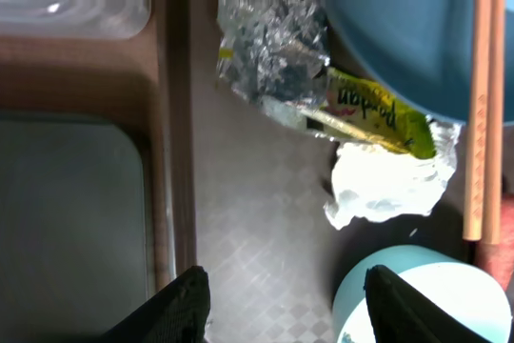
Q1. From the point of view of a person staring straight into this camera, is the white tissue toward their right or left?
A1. left

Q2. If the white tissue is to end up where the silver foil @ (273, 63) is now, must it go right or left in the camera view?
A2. left

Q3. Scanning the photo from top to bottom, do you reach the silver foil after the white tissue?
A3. no

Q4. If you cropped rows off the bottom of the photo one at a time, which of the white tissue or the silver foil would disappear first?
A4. the white tissue

